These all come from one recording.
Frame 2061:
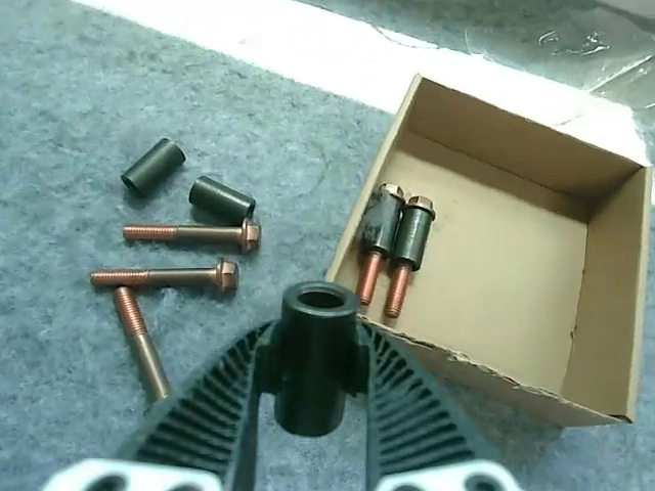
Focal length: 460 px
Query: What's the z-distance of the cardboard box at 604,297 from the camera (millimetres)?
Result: approximately 255 mm
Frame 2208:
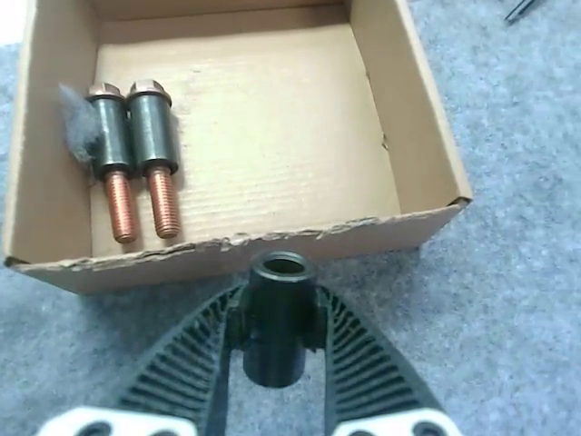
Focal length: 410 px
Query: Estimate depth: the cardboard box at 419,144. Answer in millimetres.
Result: approximately 164 mm
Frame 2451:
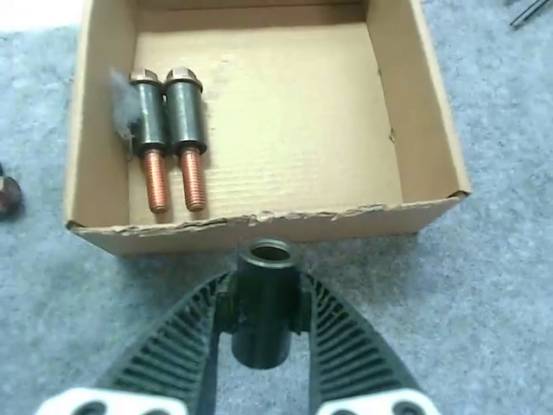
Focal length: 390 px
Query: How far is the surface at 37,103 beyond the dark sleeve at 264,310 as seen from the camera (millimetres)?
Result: approximately 94 mm
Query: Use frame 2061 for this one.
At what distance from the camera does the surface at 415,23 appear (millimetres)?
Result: approximately 361 mm
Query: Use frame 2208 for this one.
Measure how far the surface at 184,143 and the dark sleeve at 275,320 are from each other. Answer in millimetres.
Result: approximately 114 mm
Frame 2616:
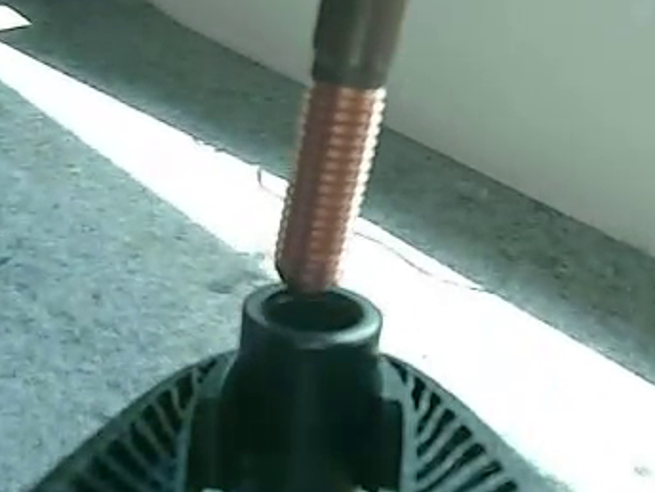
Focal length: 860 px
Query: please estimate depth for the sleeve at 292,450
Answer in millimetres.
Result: approximately 115 mm
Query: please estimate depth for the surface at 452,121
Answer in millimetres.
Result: approximately 551 mm
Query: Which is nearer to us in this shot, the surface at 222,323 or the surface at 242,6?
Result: the surface at 222,323
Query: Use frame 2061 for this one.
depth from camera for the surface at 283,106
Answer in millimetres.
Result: approximately 310 mm
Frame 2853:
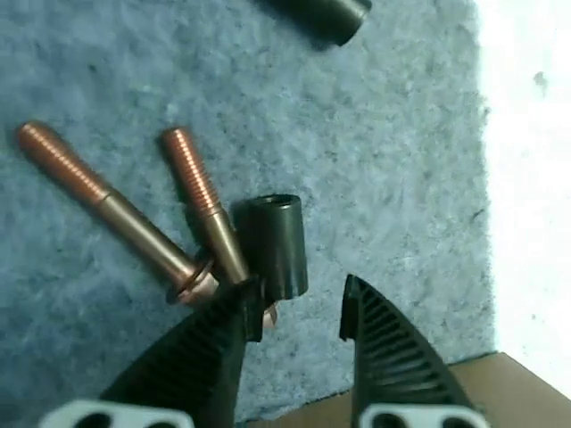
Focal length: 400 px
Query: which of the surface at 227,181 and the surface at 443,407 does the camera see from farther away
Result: the surface at 227,181
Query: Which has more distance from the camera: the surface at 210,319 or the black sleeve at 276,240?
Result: the black sleeve at 276,240
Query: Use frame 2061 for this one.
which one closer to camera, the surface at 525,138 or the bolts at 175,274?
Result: the bolts at 175,274
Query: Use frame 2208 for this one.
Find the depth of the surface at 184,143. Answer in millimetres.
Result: approximately 195 mm
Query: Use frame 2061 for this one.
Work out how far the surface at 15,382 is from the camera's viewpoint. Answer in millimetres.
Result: approximately 219 mm
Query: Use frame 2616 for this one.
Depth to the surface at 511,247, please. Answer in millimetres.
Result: approximately 464 mm
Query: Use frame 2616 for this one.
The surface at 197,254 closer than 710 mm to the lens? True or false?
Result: true
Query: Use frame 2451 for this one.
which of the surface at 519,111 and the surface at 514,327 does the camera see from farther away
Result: the surface at 519,111
